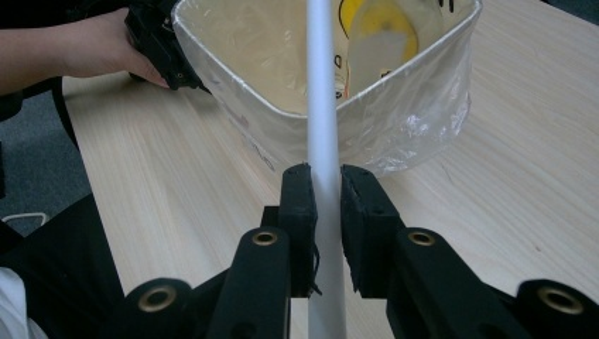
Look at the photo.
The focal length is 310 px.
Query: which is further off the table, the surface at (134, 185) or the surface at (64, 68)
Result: The surface at (64, 68).
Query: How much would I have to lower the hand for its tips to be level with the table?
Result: 6.2 inches.
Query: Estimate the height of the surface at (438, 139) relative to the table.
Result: 3.4 inches.
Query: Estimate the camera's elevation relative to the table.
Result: 10.1 inches.
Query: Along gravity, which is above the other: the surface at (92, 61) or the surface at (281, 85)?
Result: The surface at (92, 61).
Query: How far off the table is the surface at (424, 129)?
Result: 3.5 inches.
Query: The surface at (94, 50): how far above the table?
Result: 3.1 inches.
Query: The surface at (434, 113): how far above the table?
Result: 3.6 inches.
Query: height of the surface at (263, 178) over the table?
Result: 0.0 inches.
